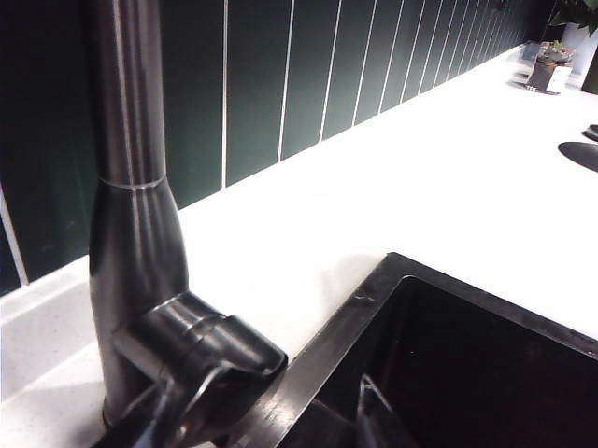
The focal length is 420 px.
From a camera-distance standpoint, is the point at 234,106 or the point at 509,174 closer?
the point at 234,106

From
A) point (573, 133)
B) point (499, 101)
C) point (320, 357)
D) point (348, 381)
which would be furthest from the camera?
point (499, 101)

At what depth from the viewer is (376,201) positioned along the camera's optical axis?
488 mm

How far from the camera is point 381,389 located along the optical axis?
418 mm

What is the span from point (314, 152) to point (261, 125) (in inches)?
4.13

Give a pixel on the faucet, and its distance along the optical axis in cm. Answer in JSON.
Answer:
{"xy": [136, 186], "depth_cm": 16.0}

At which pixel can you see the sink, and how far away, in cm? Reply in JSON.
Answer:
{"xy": [448, 364], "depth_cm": 37.6}

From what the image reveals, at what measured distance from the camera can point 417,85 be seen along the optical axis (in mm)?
683

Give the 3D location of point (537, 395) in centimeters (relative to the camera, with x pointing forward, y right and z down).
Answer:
(34.6, 18.7, 13.8)

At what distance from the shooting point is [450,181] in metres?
0.559

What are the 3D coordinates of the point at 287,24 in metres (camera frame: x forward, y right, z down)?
(0.338, -0.016, -0.159)

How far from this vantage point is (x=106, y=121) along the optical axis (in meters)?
0.146

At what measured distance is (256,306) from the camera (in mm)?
318

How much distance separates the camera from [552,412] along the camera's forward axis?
0.345 meters

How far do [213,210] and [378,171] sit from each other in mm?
289

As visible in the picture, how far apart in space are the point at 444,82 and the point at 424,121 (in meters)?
0.115

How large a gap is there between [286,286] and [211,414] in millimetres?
194

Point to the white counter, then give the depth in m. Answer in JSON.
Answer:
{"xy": [420, 178], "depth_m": 0.556}

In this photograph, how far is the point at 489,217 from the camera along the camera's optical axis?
48.9 centimetres

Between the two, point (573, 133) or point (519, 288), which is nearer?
point (519, 288)
